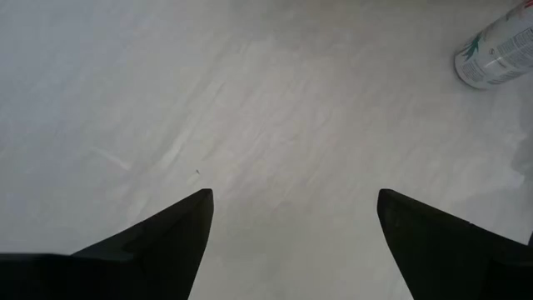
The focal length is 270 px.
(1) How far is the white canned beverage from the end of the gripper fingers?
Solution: About 25.3 cm
